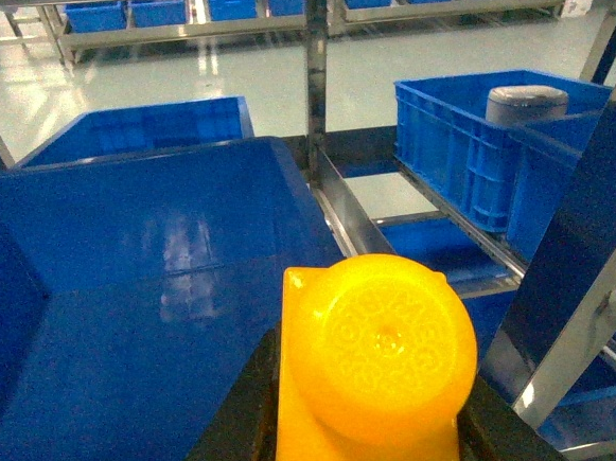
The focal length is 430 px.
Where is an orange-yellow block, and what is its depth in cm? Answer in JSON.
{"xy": [375, 357], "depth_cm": 6.4}
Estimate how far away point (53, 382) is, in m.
0.443
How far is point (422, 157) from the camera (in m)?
0.861
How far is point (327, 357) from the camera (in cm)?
6.4
